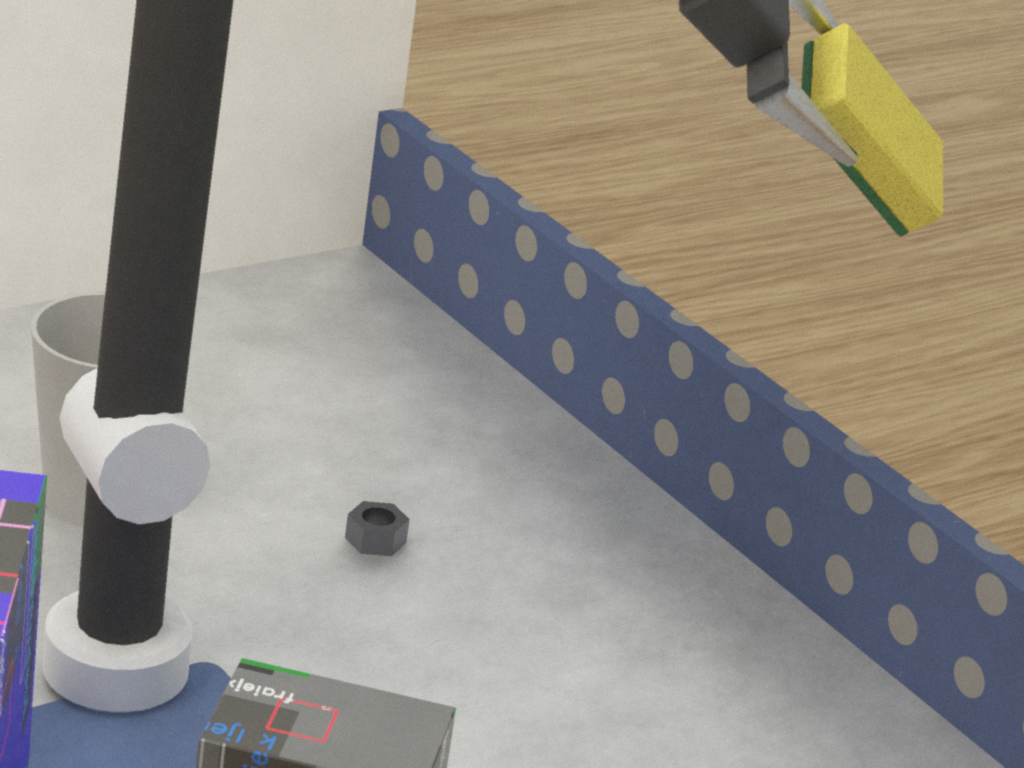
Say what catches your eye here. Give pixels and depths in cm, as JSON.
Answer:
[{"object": "nut", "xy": [377, 528], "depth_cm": 160.0}]

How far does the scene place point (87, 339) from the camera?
1.606 m

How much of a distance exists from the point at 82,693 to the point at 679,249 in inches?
103.57

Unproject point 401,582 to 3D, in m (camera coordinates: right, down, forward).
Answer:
(-0.064, 0.115, 1.585)

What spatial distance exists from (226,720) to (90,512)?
26.9cm

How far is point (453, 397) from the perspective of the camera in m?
1.785

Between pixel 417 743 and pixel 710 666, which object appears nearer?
pixel 417 743

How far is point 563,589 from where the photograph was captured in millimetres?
1602

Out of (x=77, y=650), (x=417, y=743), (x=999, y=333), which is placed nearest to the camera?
(x=417, y=743)

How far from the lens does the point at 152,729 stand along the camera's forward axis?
4.691 feet

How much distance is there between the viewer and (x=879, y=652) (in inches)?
62.04

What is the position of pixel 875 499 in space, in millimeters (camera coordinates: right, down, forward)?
(207, 66, 1554)

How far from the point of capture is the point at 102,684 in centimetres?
142.4

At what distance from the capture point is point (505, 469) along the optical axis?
171.3 centimetres

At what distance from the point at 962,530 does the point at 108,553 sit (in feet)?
1.550

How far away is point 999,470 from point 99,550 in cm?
229.9

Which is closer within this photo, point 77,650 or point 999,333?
point 77,650

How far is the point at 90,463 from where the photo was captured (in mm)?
1370
